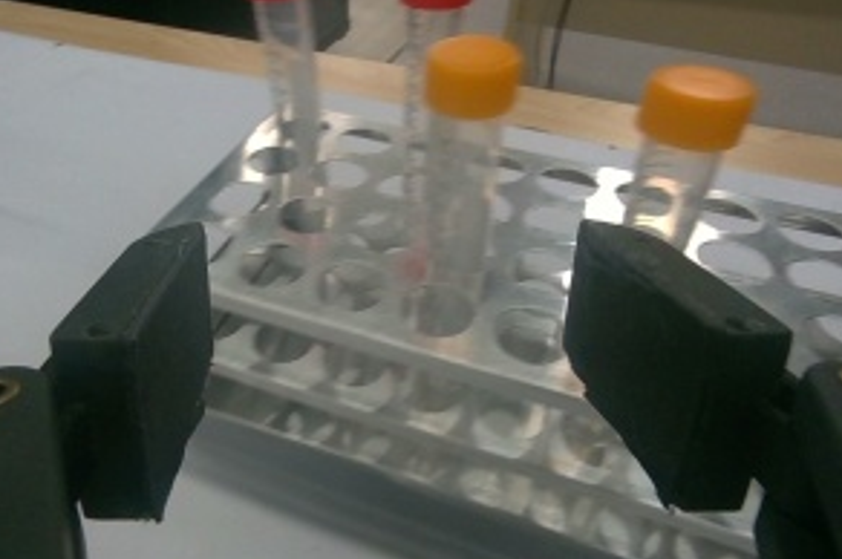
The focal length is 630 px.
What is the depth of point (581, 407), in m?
0.14
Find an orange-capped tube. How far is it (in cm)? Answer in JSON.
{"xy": [696, 108], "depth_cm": 12.4}
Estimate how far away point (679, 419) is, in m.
0.07
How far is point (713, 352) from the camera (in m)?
0.07
